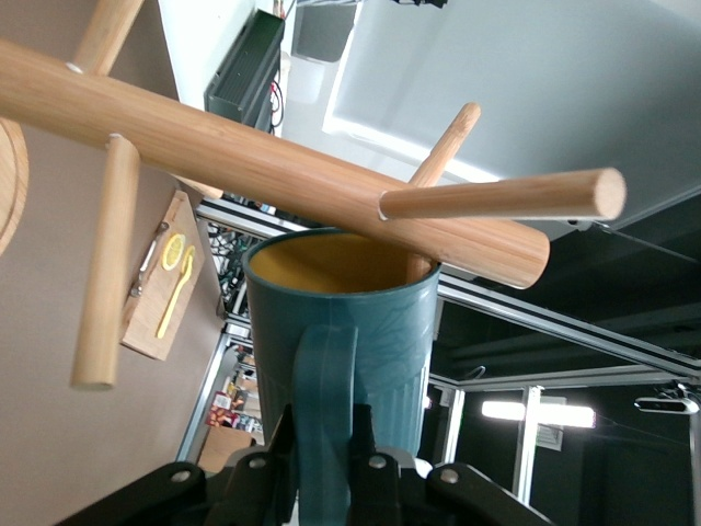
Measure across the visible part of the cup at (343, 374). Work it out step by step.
Actual size ≈ 6.9 cm
Opposite edges: (259, 385), (428, 364)
Size in pixels = √((428 - 259)² + (385 - 364)²) = 170 px
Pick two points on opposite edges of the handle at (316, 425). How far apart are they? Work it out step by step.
Actual size ≈ 1.7 cm
Opposite edges: (295, 424), (351, 427)
Size in pixels = √((351 - 295)² + (427 - 424)²) = 56 px
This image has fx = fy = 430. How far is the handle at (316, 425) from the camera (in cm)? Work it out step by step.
Depth = focal length · actual size / size in pixels = 430 · 1.7 / 56 = 13.1 cm
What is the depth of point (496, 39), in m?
2.262
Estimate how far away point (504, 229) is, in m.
0.154
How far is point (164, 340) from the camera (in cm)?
81.6
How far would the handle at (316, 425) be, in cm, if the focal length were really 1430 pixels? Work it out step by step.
Depth = focal length · actual size / size in pixels = 1430 · 1.7 / 56 = 43.4 cm
